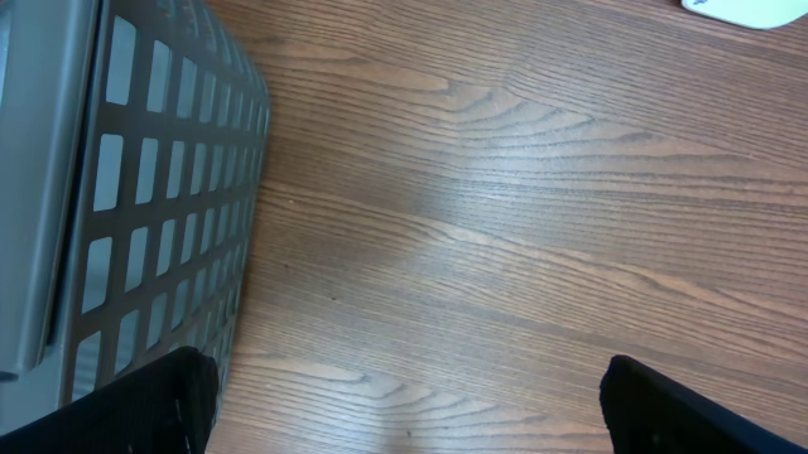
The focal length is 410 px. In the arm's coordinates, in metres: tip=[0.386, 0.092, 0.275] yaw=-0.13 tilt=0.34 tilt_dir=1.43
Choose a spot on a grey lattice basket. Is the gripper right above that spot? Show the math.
Grey lattice basket: pixel (153, 228)
Going straight down, the gripper lands at: (403, 228)
Error right in the image ≈ -0.106 m
Error up in the image ≈ 0.023 m
Image right, in the arm's axes = (cos(yaw), sin(yaw)) = (cos(-0.13), sin(-0.13)) = (0.992, -0.130)
Image up, in the arm's axes = (-sin(yaw), cos(yaw)) = (0.130, 0.992)
Move = error right × image right + error up × image up = -0.106 × (0.992, -0.130) + 0.023 × (0.130, 0.992) = (-0.102, 0.037) m
Target = tip + move = (0.386, 0.092) + (-0.102, 0.037) = (0.284, 0.129) m
Distance to move = √((-0.102)² + 0.037²) = 0.109 m
Lined up (within 0.02 m)? 0.109 ≥ 0.02, so no
